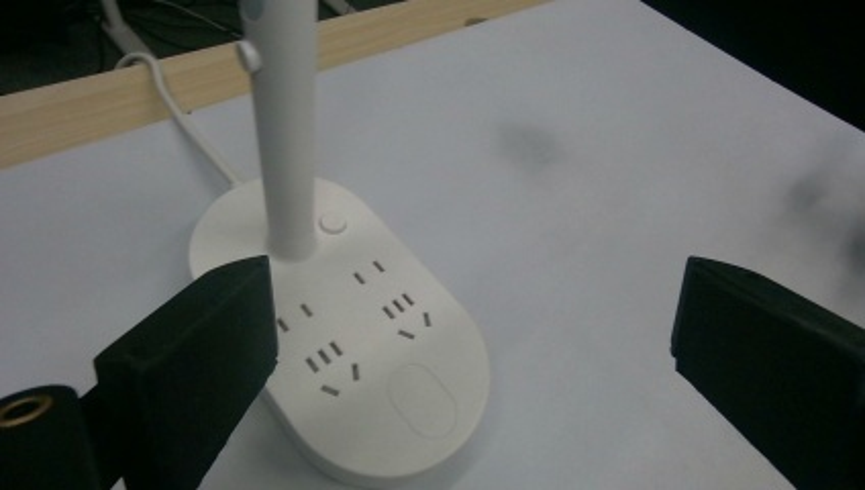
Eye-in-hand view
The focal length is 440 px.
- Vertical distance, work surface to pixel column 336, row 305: 35mm
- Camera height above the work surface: 234mm
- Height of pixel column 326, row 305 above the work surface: 35mm
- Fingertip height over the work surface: 140mm
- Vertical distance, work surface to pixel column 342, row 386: 36mm
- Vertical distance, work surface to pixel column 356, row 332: 35mm
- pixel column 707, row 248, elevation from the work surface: 0mm
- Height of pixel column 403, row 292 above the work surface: 35mm
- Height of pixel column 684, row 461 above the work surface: 0mm
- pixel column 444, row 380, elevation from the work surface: 36mm
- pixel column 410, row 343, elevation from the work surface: 35mm
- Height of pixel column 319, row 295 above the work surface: 35mm
